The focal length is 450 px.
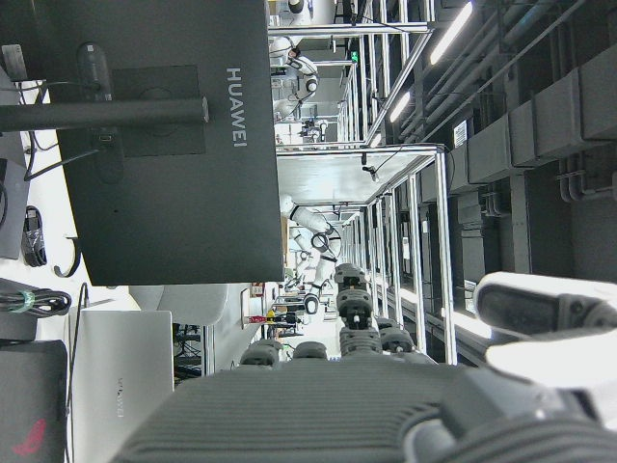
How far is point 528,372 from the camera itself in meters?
0.079

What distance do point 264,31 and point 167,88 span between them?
0.511ft

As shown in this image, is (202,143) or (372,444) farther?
(202,143)

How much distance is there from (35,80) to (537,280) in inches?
31.95

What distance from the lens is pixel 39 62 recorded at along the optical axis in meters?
0.681

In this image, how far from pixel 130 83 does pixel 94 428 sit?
59.4 centimetres

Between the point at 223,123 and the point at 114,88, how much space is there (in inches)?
6.26

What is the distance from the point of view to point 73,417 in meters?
0.750

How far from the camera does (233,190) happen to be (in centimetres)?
66.3

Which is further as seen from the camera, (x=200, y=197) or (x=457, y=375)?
(x=200, y=197)

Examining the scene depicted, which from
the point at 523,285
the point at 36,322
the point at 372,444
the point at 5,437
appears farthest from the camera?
the point at 36,322

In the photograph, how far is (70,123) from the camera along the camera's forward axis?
1.816ft

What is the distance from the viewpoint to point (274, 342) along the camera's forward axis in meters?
0.178

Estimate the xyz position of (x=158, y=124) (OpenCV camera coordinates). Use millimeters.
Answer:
(-200, -146, 593)

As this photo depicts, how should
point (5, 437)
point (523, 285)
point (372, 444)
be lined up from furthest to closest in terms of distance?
1. point (5, 437)
2. point (523, 285)
3. point (372, 444)

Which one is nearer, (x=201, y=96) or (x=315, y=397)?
(x=315, y=397)

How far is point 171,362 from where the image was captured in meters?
0.812

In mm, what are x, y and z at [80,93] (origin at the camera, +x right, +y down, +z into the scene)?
(-322, -199, 627)

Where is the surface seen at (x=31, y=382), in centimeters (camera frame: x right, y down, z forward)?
(-37.9, 20.1, 60.5)

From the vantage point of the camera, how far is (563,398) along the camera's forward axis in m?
0.075

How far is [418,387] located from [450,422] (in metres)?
0.020

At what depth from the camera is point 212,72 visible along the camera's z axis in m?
0.616
